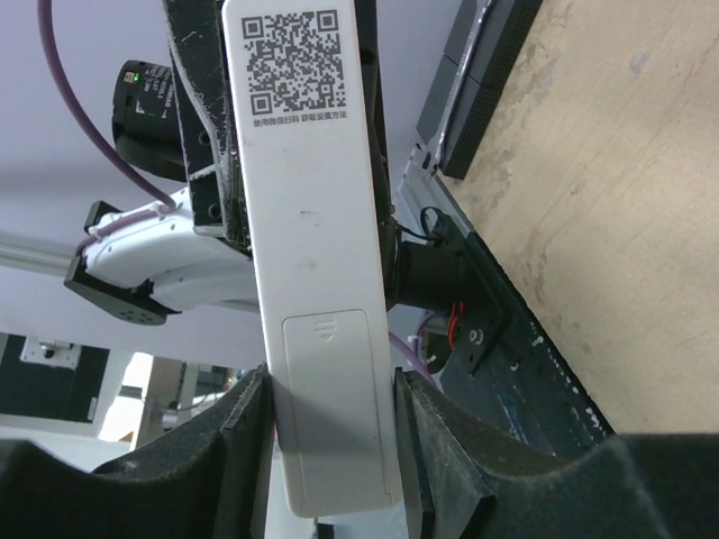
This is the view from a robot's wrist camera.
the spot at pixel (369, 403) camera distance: 0.137 m
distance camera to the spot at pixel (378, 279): 0.135 m
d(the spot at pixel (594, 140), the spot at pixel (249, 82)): 0.296 m
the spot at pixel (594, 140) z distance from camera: 0.346 m
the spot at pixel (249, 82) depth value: 0.126 m
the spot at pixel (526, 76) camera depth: 0.459 m
